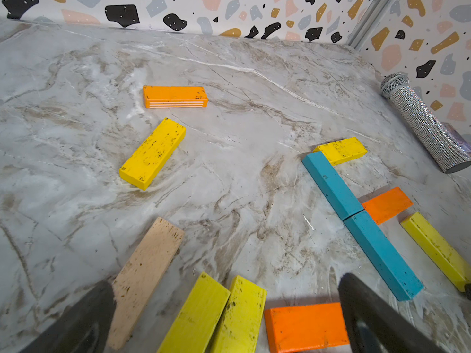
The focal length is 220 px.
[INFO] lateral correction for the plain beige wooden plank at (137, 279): left
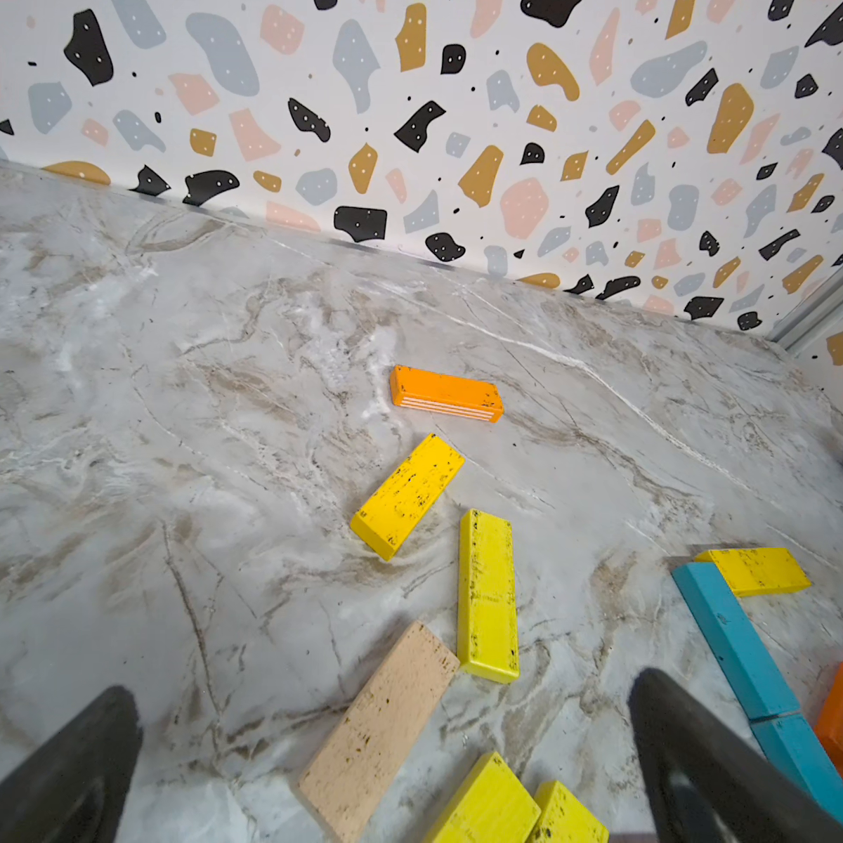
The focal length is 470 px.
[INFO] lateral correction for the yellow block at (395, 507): right
